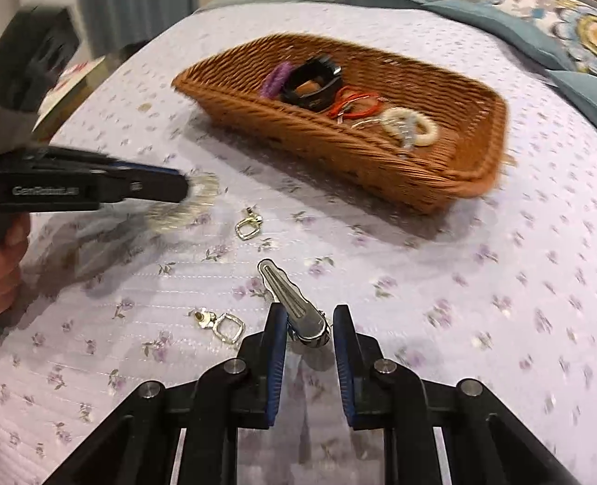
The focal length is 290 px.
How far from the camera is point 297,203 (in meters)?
0.20

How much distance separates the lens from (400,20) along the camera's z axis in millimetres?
629

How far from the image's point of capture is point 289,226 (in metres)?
0.19

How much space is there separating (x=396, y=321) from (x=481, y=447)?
10.2cm

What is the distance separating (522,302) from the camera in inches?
5.64

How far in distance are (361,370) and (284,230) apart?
121 millimetres

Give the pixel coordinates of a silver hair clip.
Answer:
(291,299)

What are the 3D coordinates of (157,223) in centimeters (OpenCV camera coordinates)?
(-10.2, -1.4, 18.8)

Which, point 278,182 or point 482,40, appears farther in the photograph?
point 482,40

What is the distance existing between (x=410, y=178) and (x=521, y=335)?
0.402ft

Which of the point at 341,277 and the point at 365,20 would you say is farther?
the point at 365,20

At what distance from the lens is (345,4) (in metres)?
0.83

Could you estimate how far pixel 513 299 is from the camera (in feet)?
0.48

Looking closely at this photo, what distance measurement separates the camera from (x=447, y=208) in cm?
19.3

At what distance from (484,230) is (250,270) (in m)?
0.17

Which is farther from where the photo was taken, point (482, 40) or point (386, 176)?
point (482, 40)

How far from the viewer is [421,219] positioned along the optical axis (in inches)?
7.42

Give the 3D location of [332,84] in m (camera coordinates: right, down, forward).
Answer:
(0.030, -0.143, 0.228)
